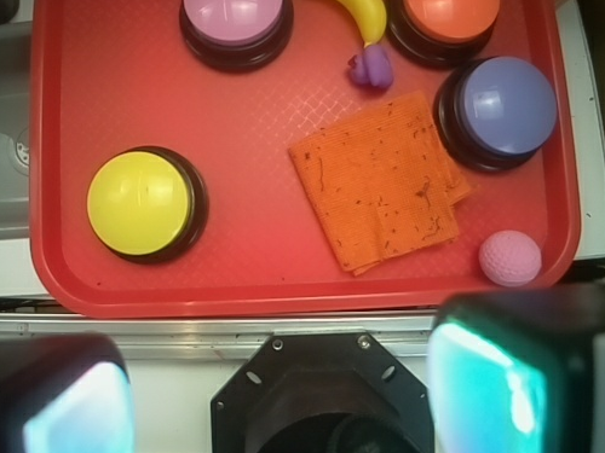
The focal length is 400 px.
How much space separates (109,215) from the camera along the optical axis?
10.57 inches

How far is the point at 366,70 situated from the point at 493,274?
173mm

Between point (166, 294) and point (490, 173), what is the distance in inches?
10.40

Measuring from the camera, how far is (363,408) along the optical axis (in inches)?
8.54

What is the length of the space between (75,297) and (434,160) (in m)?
0.279

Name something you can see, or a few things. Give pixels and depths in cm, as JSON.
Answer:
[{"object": "red tray", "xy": [110, 89], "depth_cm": 30.0}, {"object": "orange button", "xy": [443, 3], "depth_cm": 27.9}]

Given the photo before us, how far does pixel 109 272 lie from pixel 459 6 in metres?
0.325

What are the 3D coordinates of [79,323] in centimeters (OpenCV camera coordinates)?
(-17.2, 7.5, 29.6)

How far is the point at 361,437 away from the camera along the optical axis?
203mm

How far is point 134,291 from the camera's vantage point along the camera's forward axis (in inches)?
11.70

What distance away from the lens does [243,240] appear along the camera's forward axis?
0.984 ft

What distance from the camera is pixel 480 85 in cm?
28.0

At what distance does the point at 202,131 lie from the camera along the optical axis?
0.991ft

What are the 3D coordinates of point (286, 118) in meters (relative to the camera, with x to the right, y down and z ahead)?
(-0.012, -0.083, 0.305)

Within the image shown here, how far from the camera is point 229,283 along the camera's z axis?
0.983 ft
